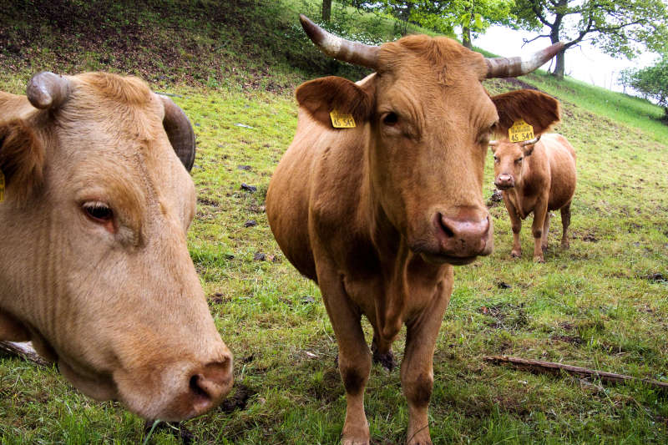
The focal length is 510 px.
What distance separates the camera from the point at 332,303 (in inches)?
135

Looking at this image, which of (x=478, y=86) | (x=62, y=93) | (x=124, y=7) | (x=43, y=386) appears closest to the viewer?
(x=62, y=93)

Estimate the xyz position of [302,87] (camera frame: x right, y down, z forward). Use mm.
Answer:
(-173, -747, 2789)

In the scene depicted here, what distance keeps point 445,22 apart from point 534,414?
17.4 metres

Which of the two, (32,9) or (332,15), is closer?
(32,9)

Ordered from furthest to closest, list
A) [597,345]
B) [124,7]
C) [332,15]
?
[332,15] > [124,7] > [597,345]

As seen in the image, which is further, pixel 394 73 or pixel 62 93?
pixel 394 73

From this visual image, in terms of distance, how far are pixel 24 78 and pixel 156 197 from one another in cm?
1175

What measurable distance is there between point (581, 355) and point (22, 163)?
4.56 m

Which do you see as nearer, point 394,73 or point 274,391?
point 394,73

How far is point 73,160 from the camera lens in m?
1.99

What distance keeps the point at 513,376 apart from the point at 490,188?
368 inches

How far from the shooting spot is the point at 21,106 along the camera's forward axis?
2332 millimetres

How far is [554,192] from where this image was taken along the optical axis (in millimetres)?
9484

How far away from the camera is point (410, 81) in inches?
105

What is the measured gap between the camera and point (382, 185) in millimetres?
2801

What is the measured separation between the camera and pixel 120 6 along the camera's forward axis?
17.0 metres

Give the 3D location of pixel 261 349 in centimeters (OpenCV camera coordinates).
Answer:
(-62, 109, 435)

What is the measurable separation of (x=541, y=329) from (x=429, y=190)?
3.41 m

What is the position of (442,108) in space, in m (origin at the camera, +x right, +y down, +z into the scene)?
(0.55, -0.58, 2.54)

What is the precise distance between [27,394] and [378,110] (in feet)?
9.66

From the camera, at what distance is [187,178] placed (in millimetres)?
2273

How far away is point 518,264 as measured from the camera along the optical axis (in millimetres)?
7836
